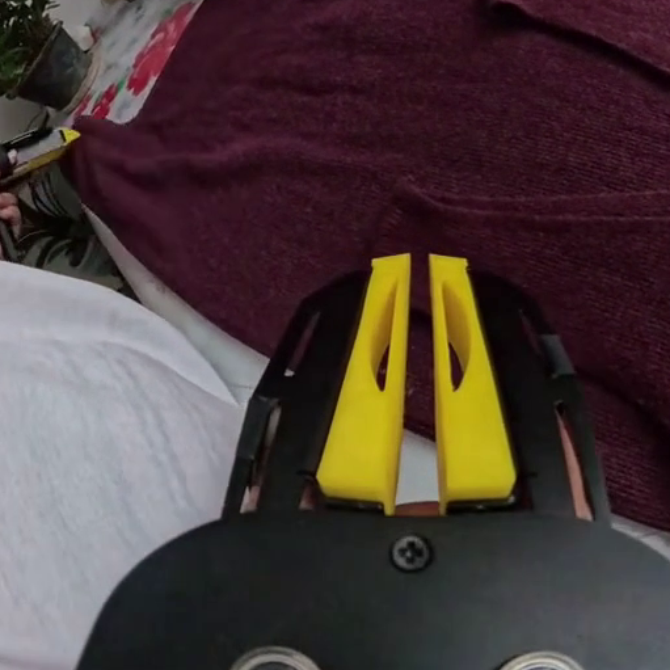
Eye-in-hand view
[request] How far is point (632, 194) from where the picture was taken?
[reply] Approximately 16.0 centimetres
[request] What's the depth of point (181, 177) in this frame?
[reply] Approximately 38.9 centimetres
[request] Looking at this photo, what's the depth of point (585, 206)?
[reply] Approximately 17.7 centimetres
[request] For the log: distance between point (506, 186) and point (193, 209)?
[reply] Approximately 31.5 centimetres
[request] If I drew a straight line from point (632, 194) to point (493, 468), how long would it be?
[reply] Approximately 20.5 centimetres
[request] Between point (306, 181) and point (181, 177), how far is it?
[reply] Approximately 19.1 centimetres
[request] Which is the closer of the two, point (306, 181) or point (193, 209)?
[reply] Point (306, 181)
[request] How far off is point (493, 468) from whoever took this picture?
[reply] Approximately 6.2 centimetres
